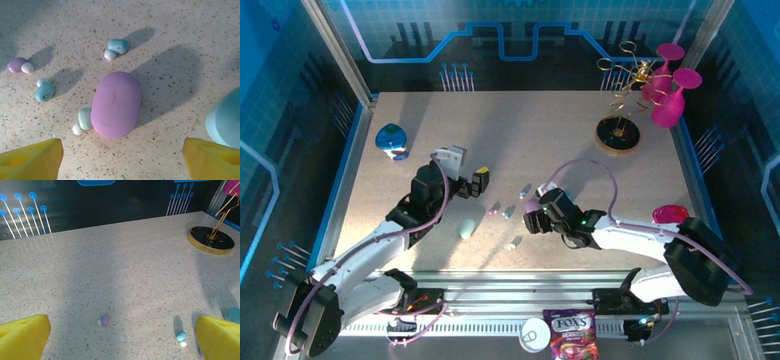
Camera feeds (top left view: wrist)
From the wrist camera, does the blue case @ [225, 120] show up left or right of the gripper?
right

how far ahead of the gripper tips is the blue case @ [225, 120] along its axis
2 cm

